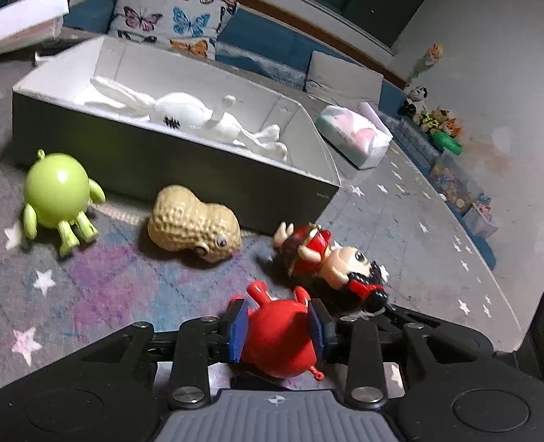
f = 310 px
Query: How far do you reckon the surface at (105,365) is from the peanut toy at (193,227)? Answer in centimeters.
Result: 14.2 centimeters
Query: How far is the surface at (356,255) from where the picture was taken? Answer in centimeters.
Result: 22.6 centimeters
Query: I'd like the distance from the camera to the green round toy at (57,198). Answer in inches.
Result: 6.0 inches
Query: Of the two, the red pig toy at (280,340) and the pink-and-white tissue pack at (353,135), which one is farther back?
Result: the pink-and-white tissue pack
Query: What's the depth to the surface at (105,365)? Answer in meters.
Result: 0.063 meters
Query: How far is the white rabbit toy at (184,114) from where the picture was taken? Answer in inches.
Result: 11.2 inches
